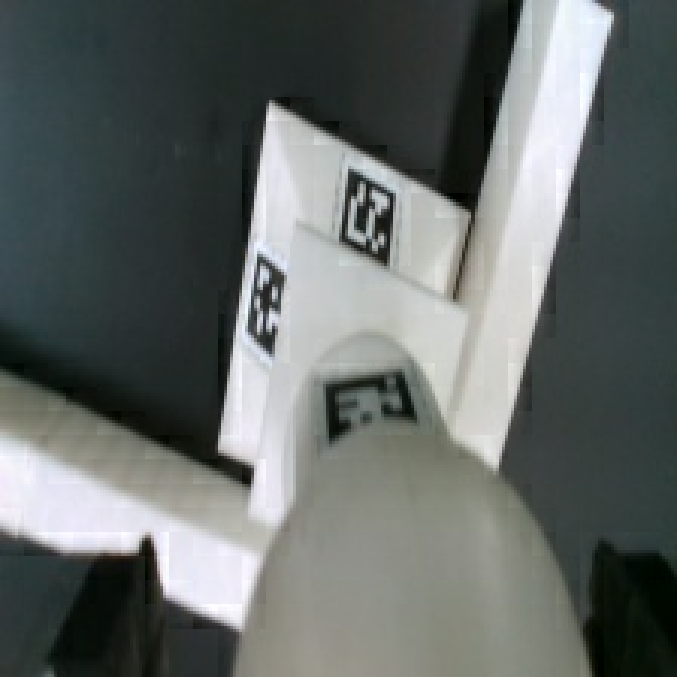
1. What's nearer the camera in this picture, pixel x=651, y=89 or pixel x=615, y=545?
pixel x=651, y=89
2. How far away from the viewer does pixel x=89, y=418 sit? I need it in cm.
19.7 centimetres
3. At what distance from the camera does pixel x=267, y=216 appear? I need it in cm.
18.7 centimetres
4. Please compute the straight-line distance between pixel x=346, y=400 and pixel x=267, y=216. I need it in cm.
8.3 centimetres
5. Please estimate how far pixel x=107, y=173 lies from pixel x=615, y=545. I need it in cm.
25.0 centimetres
6. Of pixel x=391, y=460 and pixel x=346, y=400, which lies nearer to the camera?
pixel x=391, y=460
7. Looking at this photo, what's the depth of pixel x=107, y=173? I need it in cm.
18.9 centimetres
